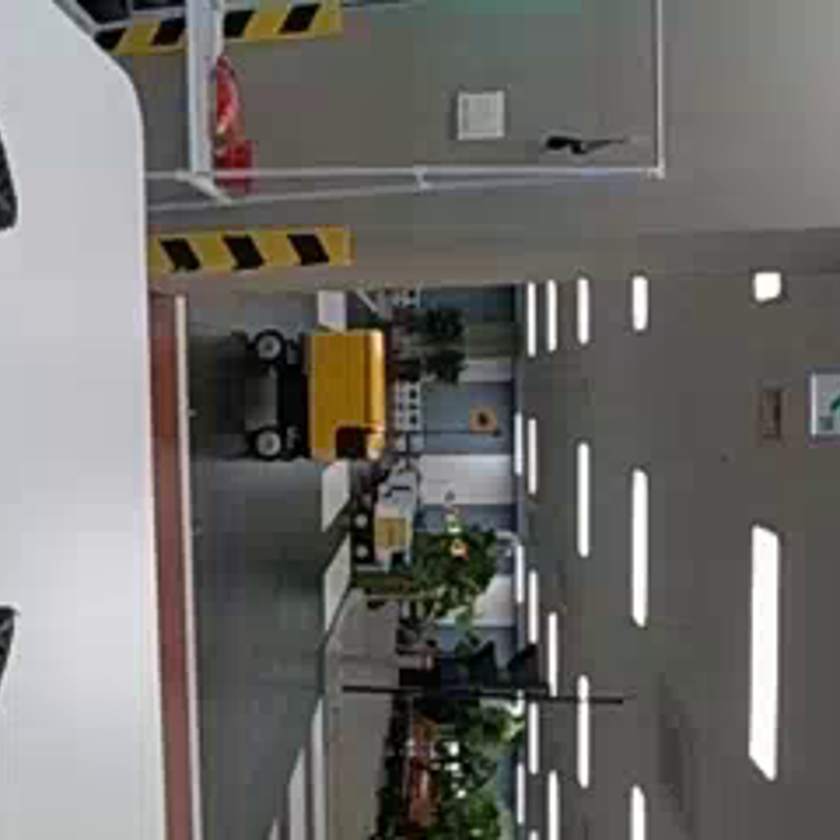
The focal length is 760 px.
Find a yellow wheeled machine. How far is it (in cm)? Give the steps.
Pixel: (327, 365)
Opposite edges: (318, 334), (318, 460)
Span in pixels = 460 − 334 = 126 px
Physical span ≈ 71.5 cm
Distance = focal length × physical span / span in pixels = 760 × 71.5 / 126 = 431.3 cm
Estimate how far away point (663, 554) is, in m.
5.788
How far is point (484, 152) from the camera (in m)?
2.085
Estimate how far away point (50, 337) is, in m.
0.473
